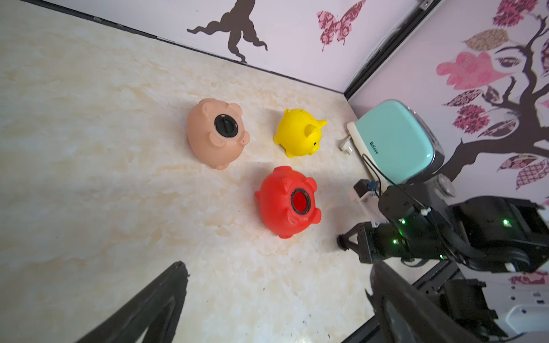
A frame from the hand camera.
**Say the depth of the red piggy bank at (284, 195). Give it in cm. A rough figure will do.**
~32 centimetres

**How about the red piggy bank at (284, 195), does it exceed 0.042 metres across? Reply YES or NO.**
YES

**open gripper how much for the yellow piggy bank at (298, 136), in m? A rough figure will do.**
~0.11 metres

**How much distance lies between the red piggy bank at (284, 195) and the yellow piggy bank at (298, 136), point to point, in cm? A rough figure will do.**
~18 centimetres

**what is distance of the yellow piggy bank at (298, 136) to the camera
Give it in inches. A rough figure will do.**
~18 inches

